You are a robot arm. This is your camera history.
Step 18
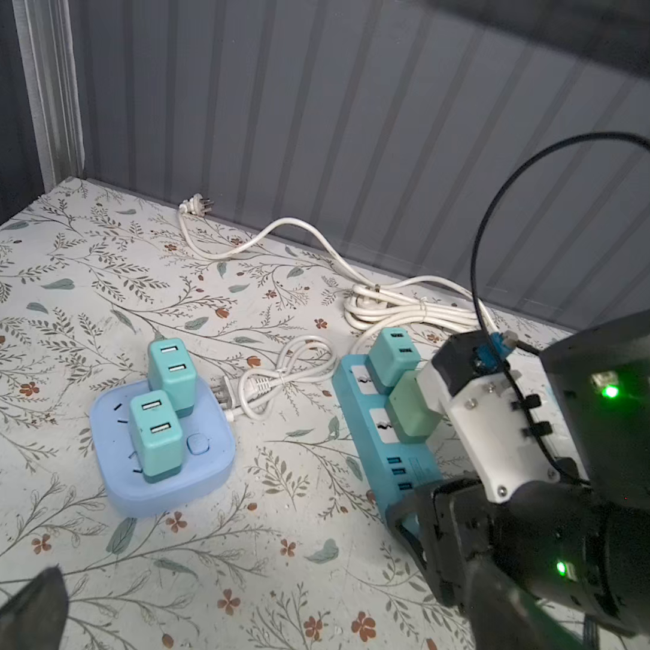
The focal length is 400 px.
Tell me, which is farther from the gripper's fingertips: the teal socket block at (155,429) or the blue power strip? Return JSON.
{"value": "blue power strip"}
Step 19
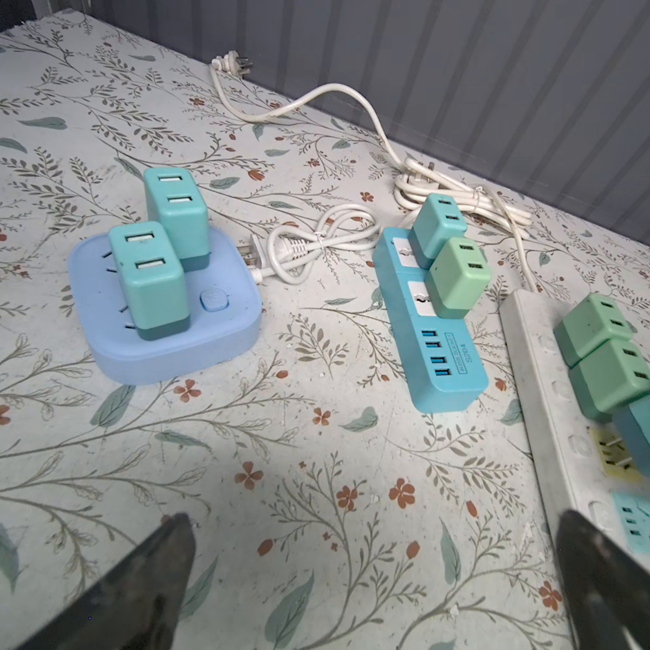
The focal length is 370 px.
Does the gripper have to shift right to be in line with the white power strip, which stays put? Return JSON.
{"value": true}
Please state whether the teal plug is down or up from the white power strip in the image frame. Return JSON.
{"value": "up"}
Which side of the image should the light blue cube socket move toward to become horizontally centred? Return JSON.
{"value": "right"}
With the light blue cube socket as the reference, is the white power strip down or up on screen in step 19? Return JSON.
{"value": "down"}
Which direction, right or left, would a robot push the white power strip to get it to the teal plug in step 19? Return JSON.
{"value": "left"}
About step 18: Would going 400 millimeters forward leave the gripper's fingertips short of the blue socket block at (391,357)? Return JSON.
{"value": false}
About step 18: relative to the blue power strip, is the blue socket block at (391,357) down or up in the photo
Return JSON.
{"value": "up"}
